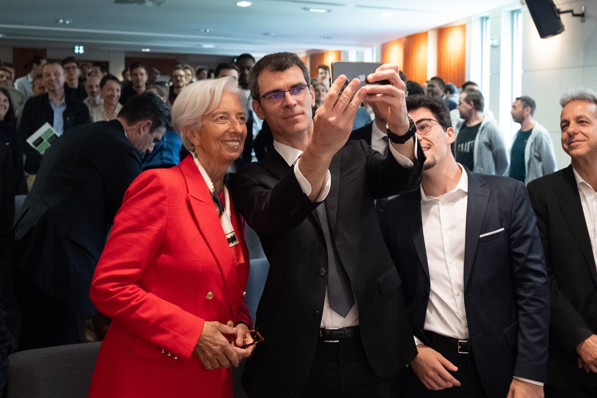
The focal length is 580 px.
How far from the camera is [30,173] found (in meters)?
5.38

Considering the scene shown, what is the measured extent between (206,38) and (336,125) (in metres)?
14.1

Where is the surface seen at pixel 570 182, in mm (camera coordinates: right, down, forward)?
(1046, -63, 2216)

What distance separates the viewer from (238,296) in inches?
67.0

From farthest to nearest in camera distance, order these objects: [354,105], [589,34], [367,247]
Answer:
[589,34] → [367,247] → [354,105]

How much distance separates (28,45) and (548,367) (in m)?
18.6

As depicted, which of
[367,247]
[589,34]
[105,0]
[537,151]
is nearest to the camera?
[367,247]

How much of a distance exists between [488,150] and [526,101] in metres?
0.91

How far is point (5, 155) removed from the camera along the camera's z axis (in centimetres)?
258

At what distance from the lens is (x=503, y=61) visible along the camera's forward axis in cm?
1007

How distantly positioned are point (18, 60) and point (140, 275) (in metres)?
18.9

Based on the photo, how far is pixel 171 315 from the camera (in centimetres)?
149

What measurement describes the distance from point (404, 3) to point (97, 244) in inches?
310

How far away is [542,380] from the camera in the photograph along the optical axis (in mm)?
1823

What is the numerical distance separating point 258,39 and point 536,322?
1368cm

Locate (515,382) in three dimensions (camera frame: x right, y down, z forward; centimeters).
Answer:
(68, 58, 182)

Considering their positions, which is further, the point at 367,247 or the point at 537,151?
the point at 537,151

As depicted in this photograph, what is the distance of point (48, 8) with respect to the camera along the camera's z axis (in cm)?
1059

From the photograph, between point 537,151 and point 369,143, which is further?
point 537,151

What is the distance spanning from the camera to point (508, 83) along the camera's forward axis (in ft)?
33.3

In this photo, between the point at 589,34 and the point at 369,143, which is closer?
the point at 369,143

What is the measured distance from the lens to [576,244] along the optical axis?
2.13m

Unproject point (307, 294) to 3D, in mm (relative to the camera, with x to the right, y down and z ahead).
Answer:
(24, 265, 1601)
